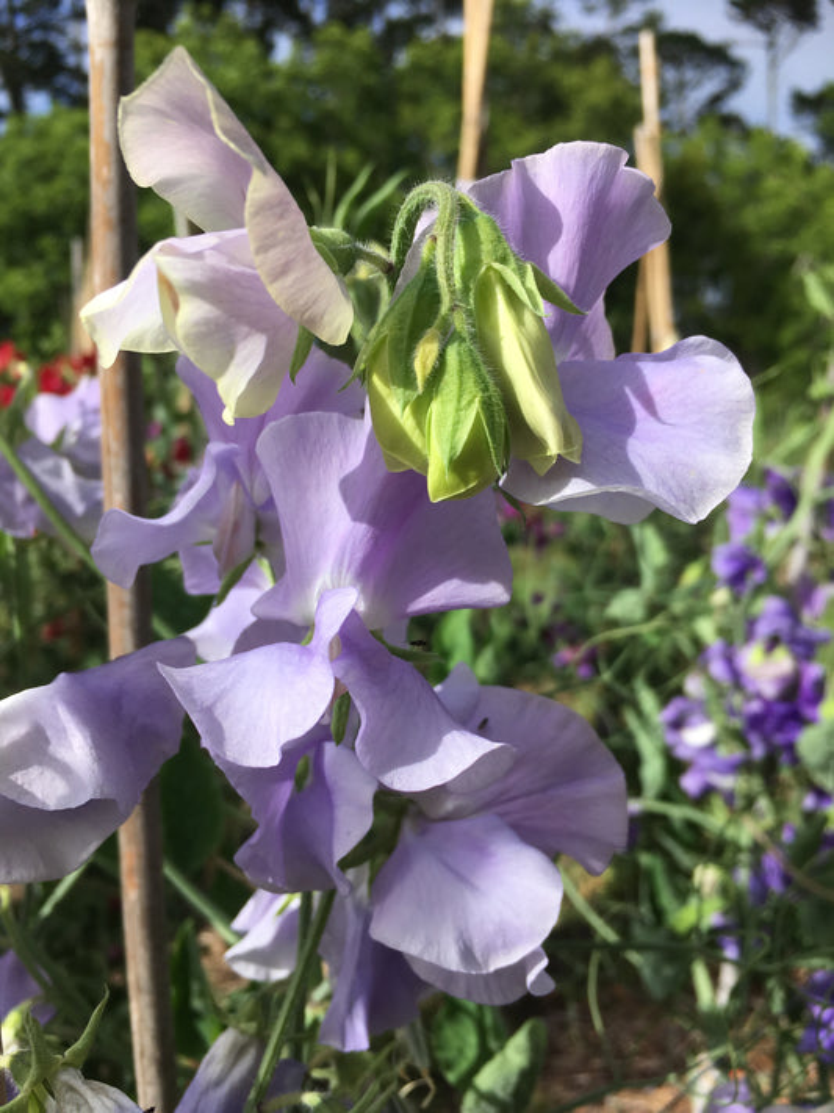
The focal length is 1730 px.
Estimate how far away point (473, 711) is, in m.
0.258
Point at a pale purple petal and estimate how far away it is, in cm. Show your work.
Pixel: (230, 188)
Edge pixels: (143, 85), (346, 338)
Size in the image = sqrt((346 - 143)^2 + (338 - 85)^2) = 324 px
Real size ≈ 3.9 cm
Distance from the camera = focal length * real size / size in the image = 1730 * 3.9 / 324 = 20.8 cm
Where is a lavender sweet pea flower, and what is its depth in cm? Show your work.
Pixel: (623, 396)
Edge pixels: (551, 149), (683, 518)
Size in the image = sqrt((683 - 551)^2 + (518 - 149)^2) = 392 px
Real size ≈ 5.2 cm
Distance from the camera = focal length * real size / size in the image = 1730 * 5.2 / 392 = 22.9 cm
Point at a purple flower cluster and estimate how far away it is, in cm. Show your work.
Pixel: (751, 662)
Edge pixels: (729, 797), (780, 475)
Size in the image = sqrt((780 - 729)^2 + (797 - 475)^2) = 326 px
Real size ≈ 12.3 cm
Distance from the camera = focal length * real size / size in the image = 1730 * 12.3 / 326 = 65.3 cm
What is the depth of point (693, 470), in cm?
22.2
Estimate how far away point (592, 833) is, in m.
0.261
